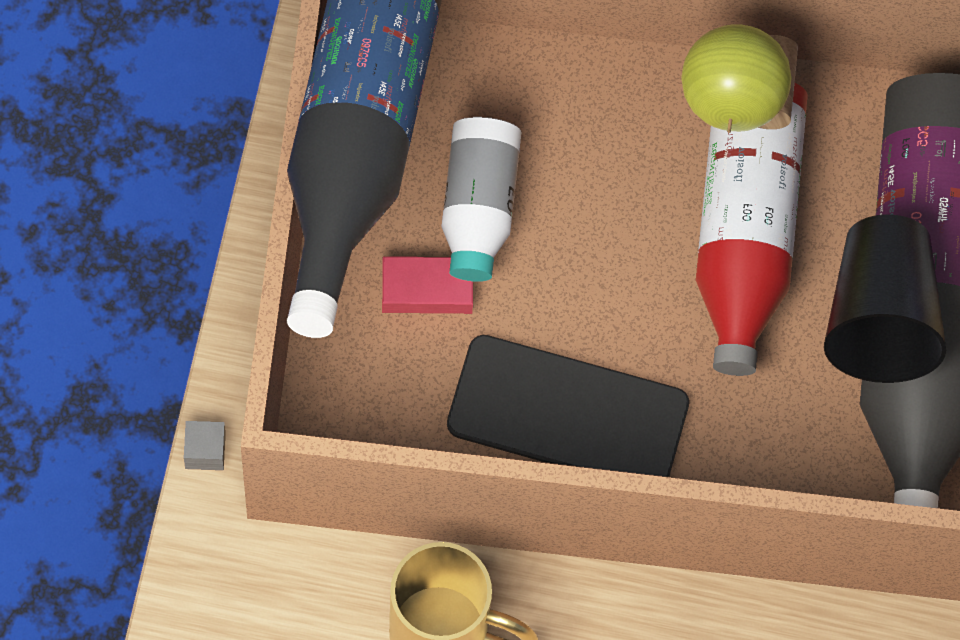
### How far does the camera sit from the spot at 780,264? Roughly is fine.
2.9 metres

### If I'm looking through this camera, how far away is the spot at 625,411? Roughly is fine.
2.9 metres

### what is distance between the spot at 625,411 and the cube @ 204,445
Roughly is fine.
0.3 metres

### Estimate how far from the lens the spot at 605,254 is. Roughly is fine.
2.9 metres

